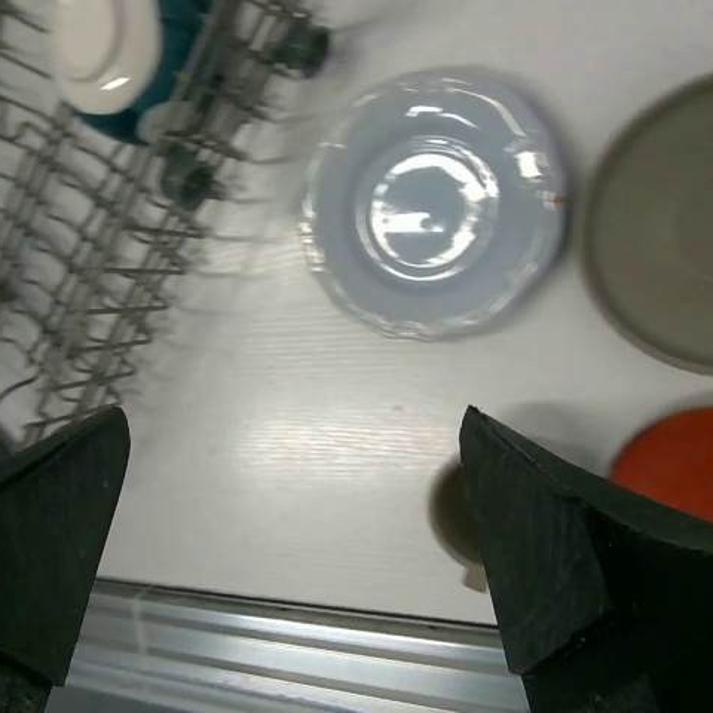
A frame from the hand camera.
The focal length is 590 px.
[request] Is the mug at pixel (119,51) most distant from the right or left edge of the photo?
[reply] Right
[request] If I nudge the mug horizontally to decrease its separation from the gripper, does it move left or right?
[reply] Right
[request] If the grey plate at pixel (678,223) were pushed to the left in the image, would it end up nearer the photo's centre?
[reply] Yes
